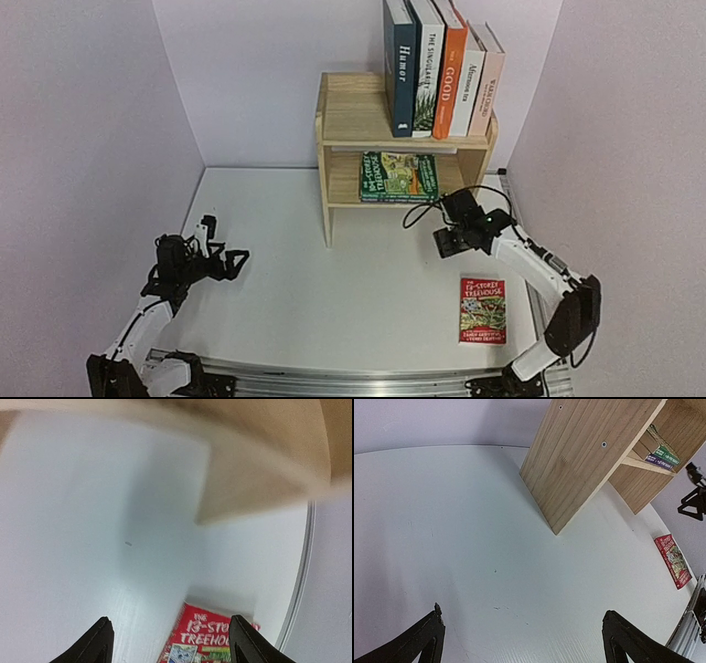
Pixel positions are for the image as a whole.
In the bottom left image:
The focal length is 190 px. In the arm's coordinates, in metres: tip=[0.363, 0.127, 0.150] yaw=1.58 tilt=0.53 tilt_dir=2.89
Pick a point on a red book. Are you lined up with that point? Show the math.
Red book: at (211, 641)
Going straight down, the gripper lands at: (153, 576)
Error right in the picture ≈ 0.078 m
Error up in the picture ≈ -0.102 m
Picture right, in the arm's axes = (cos(yaw), sin(yaw)) = (cos(1.58), sin(1.58)) = (-0.009, 1.000)
Picture up, in the arm's axes = (-sin(yaw), cos(yaw)) = (-1.000, -0.009)
Move = error right × picture right + error up × picture up = 0.078 × (-0.009, 1.000) + (-0.102) × (-1.000, -0.009) = (0.101, 0.079) m
New position = tip + move = (0.363, 0.127) + (0.101, 0.079) = (0.464, 0.206) m
Distance to move = √(0.101² + 0.079²) = 0.128 m
Lined up (within 0.02 m)? 0.128 ≥ 0.02, so no
